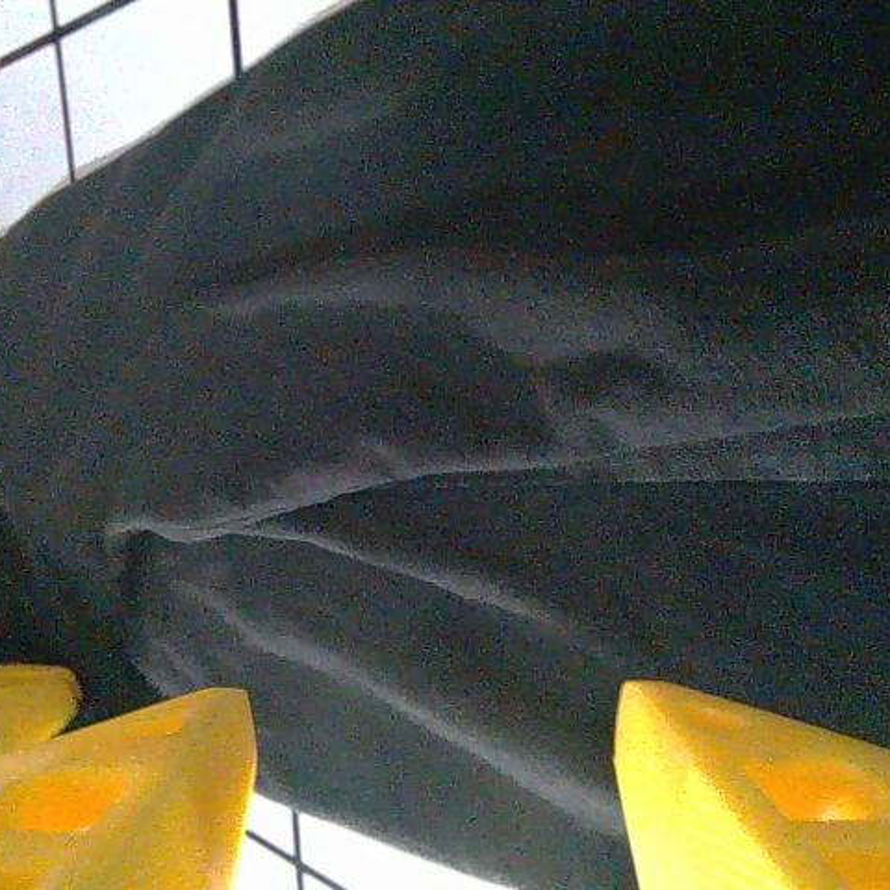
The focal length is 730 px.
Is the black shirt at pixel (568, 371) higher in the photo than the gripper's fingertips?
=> Yes.
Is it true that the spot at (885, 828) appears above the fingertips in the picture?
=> No.
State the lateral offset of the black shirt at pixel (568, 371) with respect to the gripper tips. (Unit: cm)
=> It's 3 cm to the right.
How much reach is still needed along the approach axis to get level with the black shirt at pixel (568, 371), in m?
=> I'd say 0.08 m.
